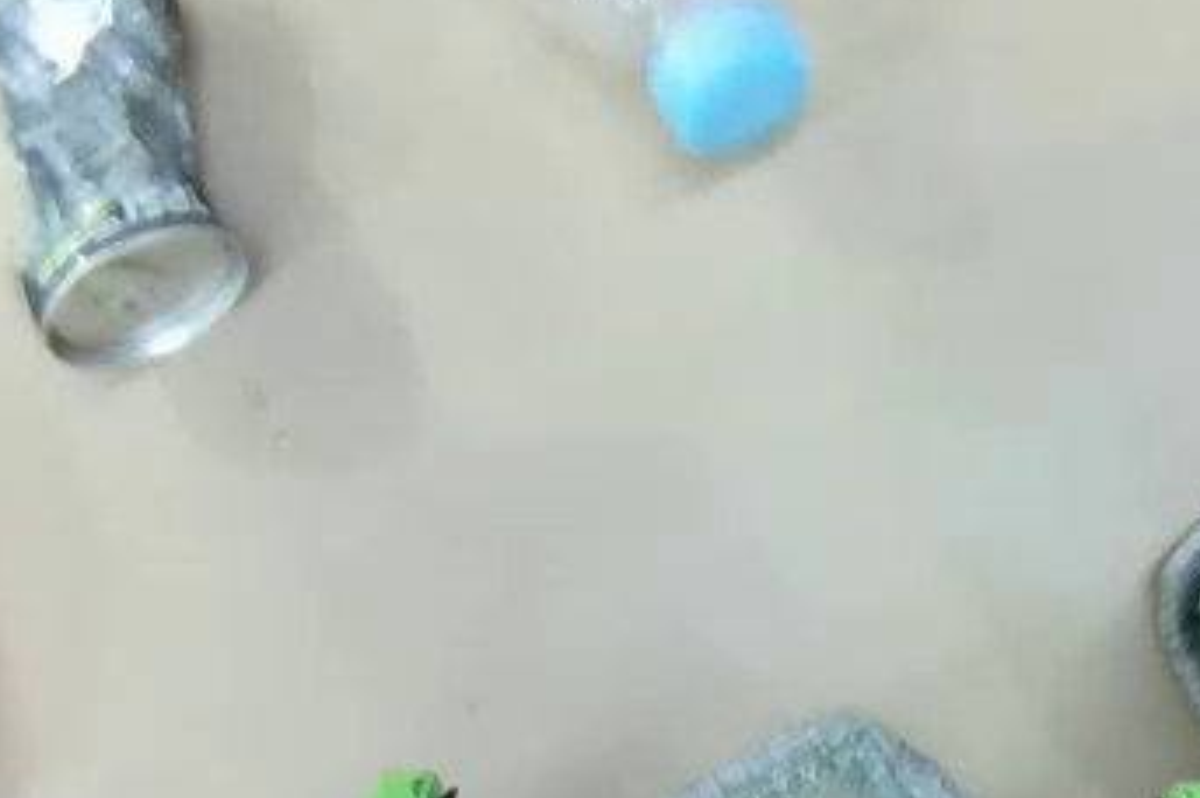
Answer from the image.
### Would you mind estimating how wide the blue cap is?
Approximately 31mm.

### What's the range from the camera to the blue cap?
Approximately 241mm.

